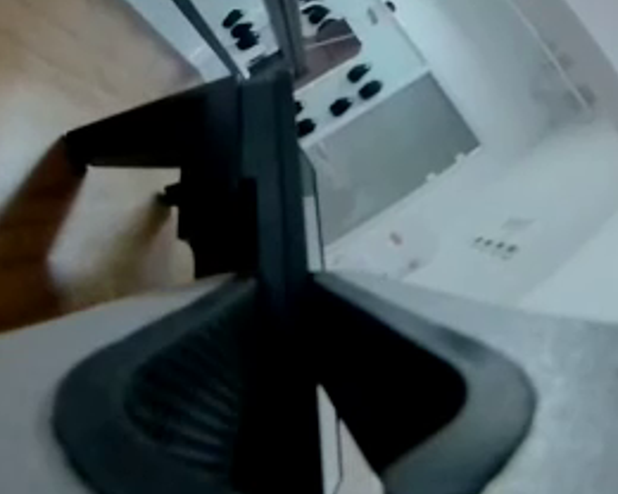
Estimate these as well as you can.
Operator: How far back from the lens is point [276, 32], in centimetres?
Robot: roughly 91.3 centimetres
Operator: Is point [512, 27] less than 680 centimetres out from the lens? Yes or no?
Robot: yes
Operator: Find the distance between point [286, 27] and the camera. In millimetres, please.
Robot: roughly 874 millimetres
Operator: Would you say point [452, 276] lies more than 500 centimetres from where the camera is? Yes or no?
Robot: no
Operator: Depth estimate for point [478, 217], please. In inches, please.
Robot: roughly 115.3 inches
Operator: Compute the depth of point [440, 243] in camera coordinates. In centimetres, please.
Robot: roughly 293.4 centimetres
